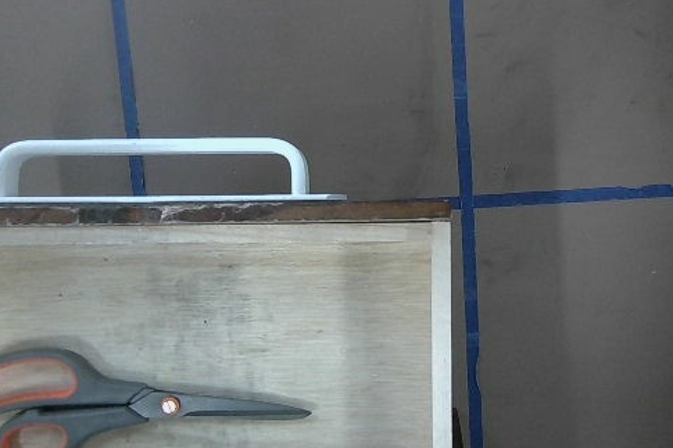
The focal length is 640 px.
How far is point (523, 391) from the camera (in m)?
0.50
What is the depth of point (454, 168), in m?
0.48
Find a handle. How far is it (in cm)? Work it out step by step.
Position in the image: (32, 377)
Opposite edges: (54, 349), (58, 404)
Size in the image = sqrt((58 - 54)^2 + (404 - 349)^2) = 55 px
Actual size ≈ 3.2 cm
Distance = focal length * actual size / size in the image = 640 * 3.2 / 55 = 37.2 cm
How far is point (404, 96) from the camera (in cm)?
47.0
